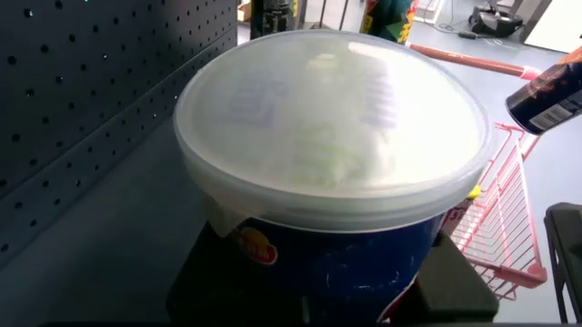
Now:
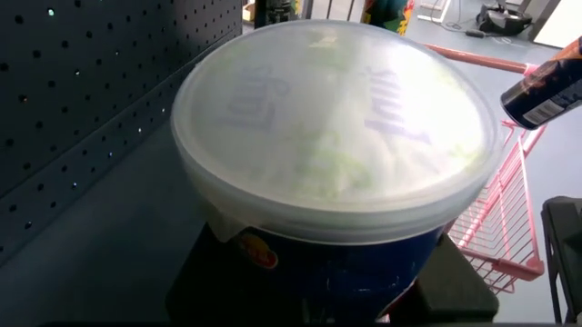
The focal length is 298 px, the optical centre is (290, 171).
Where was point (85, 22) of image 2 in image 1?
[67, 24]
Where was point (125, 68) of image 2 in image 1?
[114, 73]
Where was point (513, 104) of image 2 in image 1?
[519, 108]
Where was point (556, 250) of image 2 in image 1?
[562, 259]
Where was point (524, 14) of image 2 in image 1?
[515, 15]
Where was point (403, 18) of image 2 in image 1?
[406, 21]
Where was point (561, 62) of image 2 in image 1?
[570, 65]
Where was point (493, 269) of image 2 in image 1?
[495, 276]
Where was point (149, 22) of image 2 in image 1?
[139, 24]
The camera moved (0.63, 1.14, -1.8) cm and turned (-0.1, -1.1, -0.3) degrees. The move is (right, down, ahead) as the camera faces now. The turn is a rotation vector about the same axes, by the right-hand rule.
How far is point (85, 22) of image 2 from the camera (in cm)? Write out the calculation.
Match in image 1: (67, 24)
Lens distortion: small
Without the rotation = (67, 24) rotated by (0.1, 1.1, 0.3) degrees = (76, 24)
Disparity in x = 76 - 85 = -9 px, too small to triangulate
Estimated depth ~ 26.4 cm
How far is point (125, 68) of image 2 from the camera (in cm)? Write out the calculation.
Match in image 1: (114, 73)
Lens distortion: small
Without the rotation = (114, 73) rotated by (0.1, 1.1, 0.3) degrees = (122, 73)
Disparity in y = 73 - 68 = 5 px, too small to triangulate
Estimated depth ~ 32.3 cm
